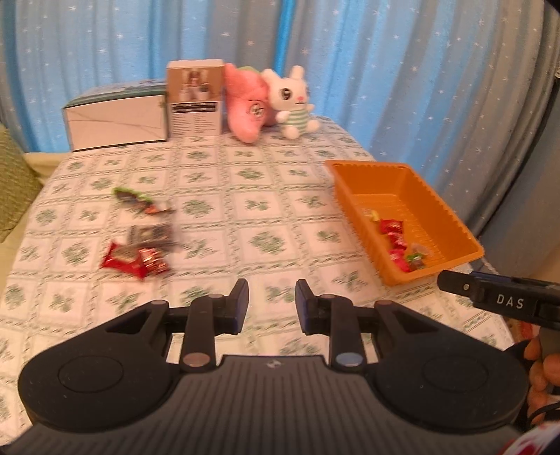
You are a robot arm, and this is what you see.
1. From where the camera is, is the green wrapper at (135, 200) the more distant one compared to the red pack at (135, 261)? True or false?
True.
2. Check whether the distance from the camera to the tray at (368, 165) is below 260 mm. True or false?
False.
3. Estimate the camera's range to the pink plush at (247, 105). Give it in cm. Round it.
It's 60 cm away.
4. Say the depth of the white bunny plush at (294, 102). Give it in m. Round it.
About 0.59 m from the camera.
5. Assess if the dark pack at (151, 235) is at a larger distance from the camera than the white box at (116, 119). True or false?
False.
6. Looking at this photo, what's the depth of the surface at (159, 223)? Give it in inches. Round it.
I'd estimate 14 in.
